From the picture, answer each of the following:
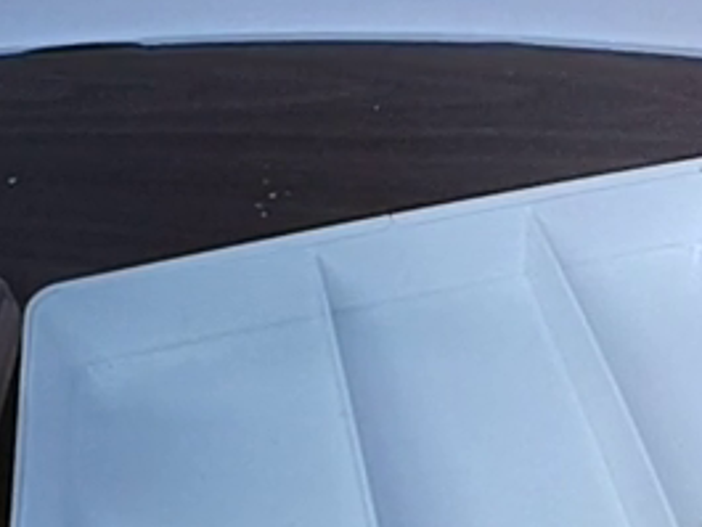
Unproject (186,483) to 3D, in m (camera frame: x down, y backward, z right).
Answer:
(0.073, -0.290, -0.055)

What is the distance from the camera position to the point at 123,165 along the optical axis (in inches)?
17.17

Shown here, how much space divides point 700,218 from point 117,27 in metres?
0.39

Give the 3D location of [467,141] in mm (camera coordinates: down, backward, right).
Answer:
(-58, -421, 55)

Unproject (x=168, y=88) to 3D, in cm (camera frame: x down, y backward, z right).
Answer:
(-9.8, -48.9, -10.0)

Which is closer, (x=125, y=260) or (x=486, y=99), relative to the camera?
(x=125, y=260)

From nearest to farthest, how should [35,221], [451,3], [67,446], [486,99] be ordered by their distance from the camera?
[67,446], [35,221], [486,99], [451,3]

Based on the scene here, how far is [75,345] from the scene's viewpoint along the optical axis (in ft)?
1.07

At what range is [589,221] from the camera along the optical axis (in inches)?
13.01

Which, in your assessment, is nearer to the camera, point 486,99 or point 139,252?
point 139,252

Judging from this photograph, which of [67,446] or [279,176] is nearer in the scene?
[67,446]

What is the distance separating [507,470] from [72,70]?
37.3 centimetres

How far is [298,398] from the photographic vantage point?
1.026 ft

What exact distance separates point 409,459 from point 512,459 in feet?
0.11

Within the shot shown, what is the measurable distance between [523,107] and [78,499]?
0.28 meters

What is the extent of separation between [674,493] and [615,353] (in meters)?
0.06

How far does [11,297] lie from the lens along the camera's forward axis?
1.150 ft

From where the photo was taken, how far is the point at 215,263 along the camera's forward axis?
0.32 meters

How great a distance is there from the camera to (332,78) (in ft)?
1.56

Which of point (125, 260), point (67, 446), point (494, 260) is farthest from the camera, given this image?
point (125, 260)

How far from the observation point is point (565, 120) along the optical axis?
42.6 cm

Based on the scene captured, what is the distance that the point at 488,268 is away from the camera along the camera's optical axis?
1.116 ft

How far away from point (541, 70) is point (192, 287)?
9.42 inches
